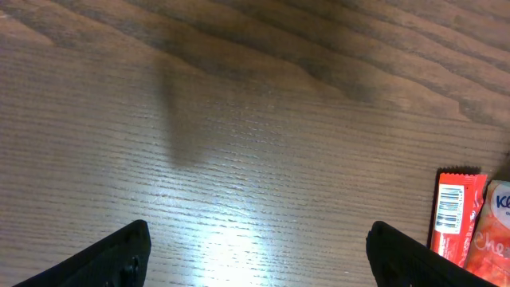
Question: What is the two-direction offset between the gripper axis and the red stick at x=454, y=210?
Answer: right 13.2 cm, down 4.3 cm

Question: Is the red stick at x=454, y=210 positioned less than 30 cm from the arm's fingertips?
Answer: yes

